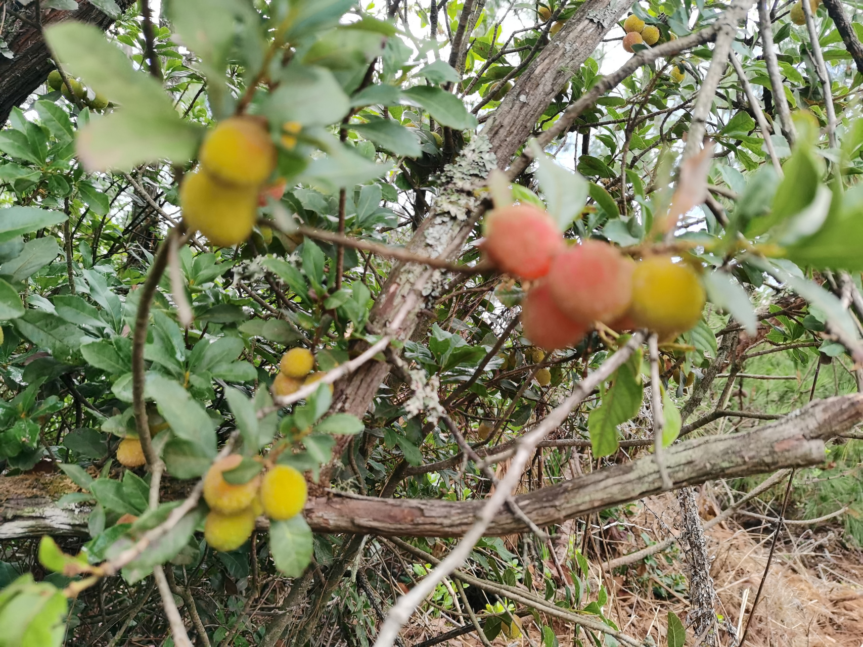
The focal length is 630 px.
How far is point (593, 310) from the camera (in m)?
0.178
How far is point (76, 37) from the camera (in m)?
0.156
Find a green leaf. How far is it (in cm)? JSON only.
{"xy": [133, 97], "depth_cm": 15.6}
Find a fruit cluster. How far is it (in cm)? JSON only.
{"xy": [587, 282], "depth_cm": 17.8}
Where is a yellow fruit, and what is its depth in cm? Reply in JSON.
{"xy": [665, 295], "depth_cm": 17.8}
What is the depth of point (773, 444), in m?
0.259
